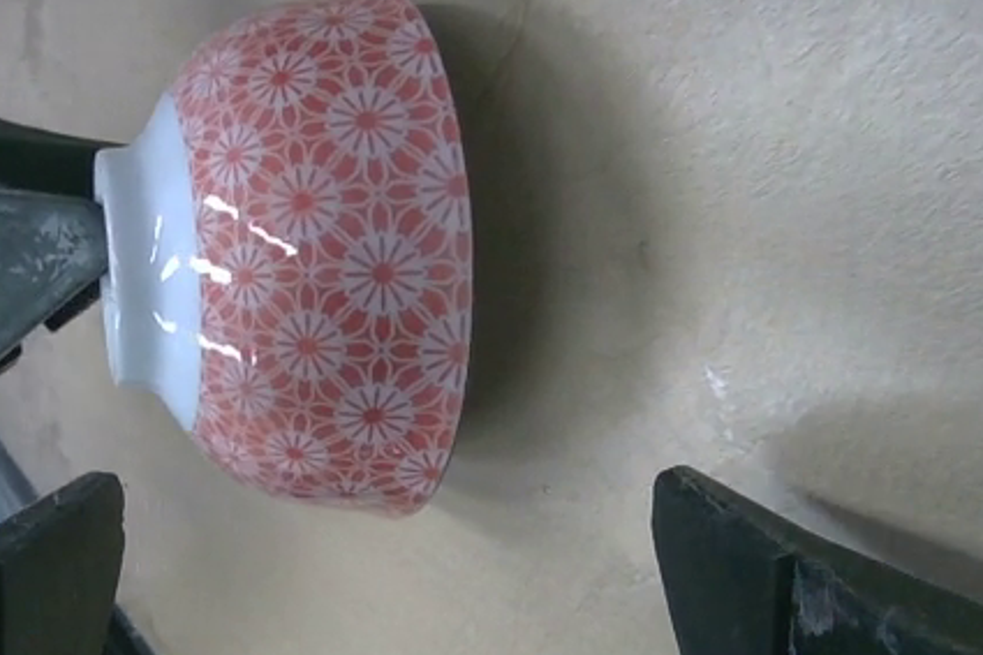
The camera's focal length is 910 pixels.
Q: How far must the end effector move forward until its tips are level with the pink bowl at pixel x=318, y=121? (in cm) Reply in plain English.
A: Approximately 5.0 cm.
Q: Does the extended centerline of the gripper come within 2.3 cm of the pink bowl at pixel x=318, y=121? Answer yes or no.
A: No.
